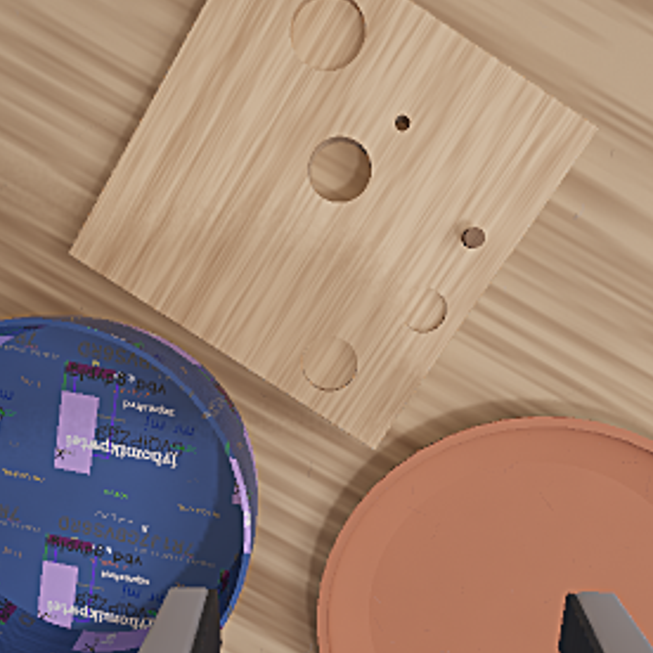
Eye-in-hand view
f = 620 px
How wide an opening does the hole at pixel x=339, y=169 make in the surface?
2.1 centimeters
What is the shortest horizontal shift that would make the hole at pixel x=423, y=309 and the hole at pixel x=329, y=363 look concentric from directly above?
3.7 centimeters
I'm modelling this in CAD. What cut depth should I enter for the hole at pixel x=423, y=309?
0.3 centimeters
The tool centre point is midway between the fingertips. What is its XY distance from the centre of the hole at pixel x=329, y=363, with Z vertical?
4.2 centimeters
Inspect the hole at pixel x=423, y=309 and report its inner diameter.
1.5 centimeters
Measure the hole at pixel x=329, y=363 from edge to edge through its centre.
1.9 centimeters
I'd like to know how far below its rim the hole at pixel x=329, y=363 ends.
0.3 centimeters
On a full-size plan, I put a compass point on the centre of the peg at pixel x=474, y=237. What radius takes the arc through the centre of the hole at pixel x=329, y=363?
6.3 centimeters
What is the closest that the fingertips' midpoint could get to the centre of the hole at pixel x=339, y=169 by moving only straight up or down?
10.3 centimeters
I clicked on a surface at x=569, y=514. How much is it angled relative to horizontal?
0°
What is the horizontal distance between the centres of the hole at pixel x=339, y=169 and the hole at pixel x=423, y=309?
5.4 centimeters
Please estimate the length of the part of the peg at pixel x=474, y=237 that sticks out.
0.7 centimeters
